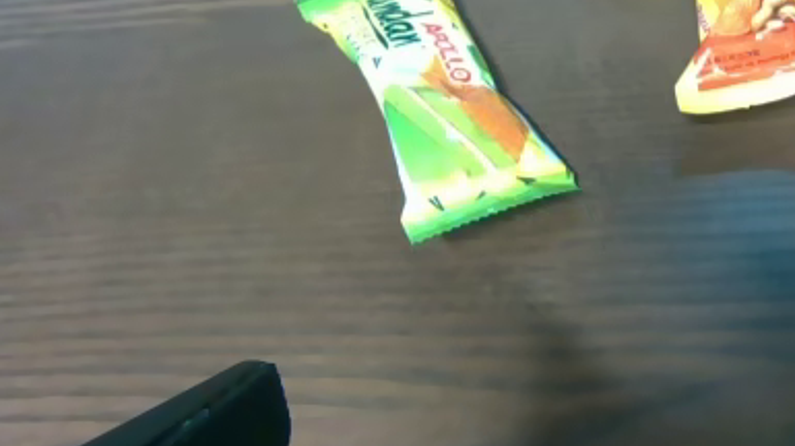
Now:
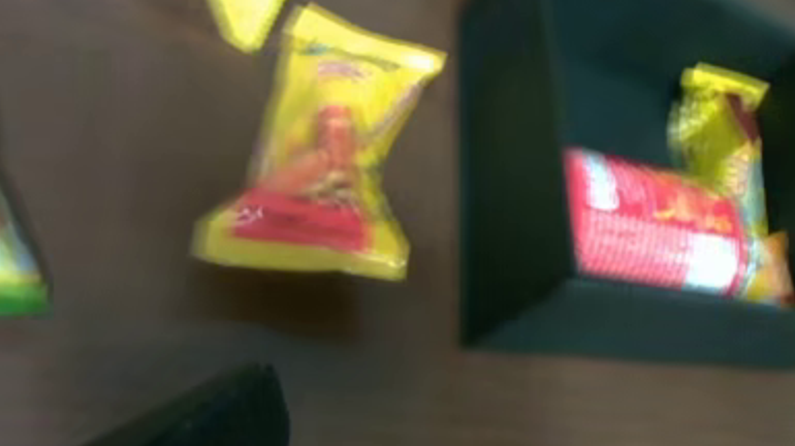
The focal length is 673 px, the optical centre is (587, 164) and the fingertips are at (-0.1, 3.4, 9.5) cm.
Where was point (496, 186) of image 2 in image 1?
out of view
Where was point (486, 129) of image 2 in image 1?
out of view
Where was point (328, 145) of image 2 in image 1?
out of view
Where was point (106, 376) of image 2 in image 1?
[644, 232]
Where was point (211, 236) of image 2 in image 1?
[686, 92]
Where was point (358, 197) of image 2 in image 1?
out of view
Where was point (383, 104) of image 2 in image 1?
out of view
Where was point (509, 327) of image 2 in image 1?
out of view
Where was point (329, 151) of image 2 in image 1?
out of view
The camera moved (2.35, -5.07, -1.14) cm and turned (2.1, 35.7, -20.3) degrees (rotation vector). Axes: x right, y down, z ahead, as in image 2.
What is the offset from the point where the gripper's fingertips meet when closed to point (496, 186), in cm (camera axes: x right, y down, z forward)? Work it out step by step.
Match in image 1: out of view, so can't triangulate
Estimated depth ≈ 27.3 cm
Right of the camera = (x − centre x) × depth / focal length = (496 − 587) × 27.3 / 673 = -3.7 cm
Down from the camera = (y − centre y) × depth / focal length = (186 − 164) × 27.3 / 673 = 0.9 cm
Offset = (right, down, depth) − fingertips = (-3.7, 0.9, 27.3) − (-0.1, 3.4, 9.5) = (-3.6, -2.5, 17.8) cm
Is that point where the fingertips would close? no
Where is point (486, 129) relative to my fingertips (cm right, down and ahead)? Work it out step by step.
Match in image 1: out of view, so can't triangulate
Estimated depth ≈ 29.5 cm
Right of the camera = (x − centre x) × depth / focal length = (486 − 587) × 29.5 / 673 = -4.4 cm
Down from the camera = (y − centre y) × depth / focal length = (129 − 164) × 29.5 / 673 = -1.5 cm
Offset = (right, down, depth) − fingertips = (-4.4, -1.5, 29.5) − (-0.1, 3.4, 9.5) = (-4.3, -4.9, 20.0) cm
Is that point where the fingertips would close? no
